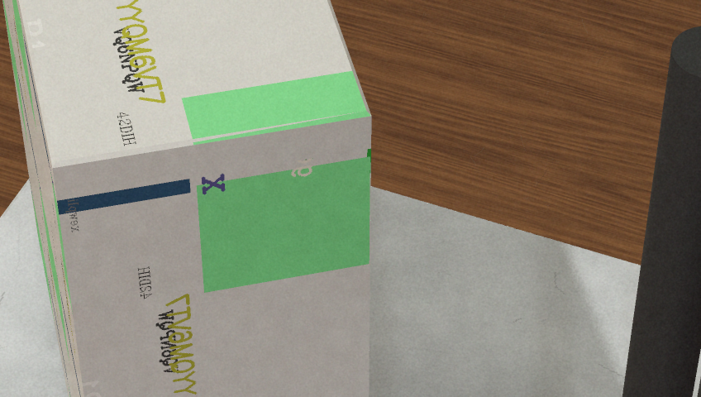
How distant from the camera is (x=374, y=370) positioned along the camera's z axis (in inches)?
24.33

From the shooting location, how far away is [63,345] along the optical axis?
56.3 cm

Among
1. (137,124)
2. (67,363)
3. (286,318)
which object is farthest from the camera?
(67,363)

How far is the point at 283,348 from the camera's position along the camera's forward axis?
45.4cm

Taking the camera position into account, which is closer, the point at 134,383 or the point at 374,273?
the point at 134,383

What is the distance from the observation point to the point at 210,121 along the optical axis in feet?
1.344

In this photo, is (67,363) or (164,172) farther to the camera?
(67,363)

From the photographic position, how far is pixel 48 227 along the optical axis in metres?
0.508

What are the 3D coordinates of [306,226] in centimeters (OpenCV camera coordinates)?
(-0.9, 0.6, 42.9)

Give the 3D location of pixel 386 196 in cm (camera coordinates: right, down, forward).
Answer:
(1.1, -0.1, 66.7)

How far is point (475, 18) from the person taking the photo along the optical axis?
188.3 cm

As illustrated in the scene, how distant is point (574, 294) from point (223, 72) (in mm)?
243

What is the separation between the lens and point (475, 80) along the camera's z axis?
1.827 m

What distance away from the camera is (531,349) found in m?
0.624

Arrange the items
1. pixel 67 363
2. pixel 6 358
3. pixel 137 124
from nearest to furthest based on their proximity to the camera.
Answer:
pixel 137 124, pixel 67 363, pixel 6 358

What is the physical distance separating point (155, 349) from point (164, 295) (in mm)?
16

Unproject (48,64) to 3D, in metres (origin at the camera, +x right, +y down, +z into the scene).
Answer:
(-0.059, -0.026, 0.421)

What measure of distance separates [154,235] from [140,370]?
0.040 metres

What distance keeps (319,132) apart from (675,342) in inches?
5.94

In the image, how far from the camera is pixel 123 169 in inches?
16.00

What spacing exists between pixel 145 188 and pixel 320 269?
1.82 inches

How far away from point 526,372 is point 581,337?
0.071 feet

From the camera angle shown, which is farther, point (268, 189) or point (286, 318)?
point (286, 318)
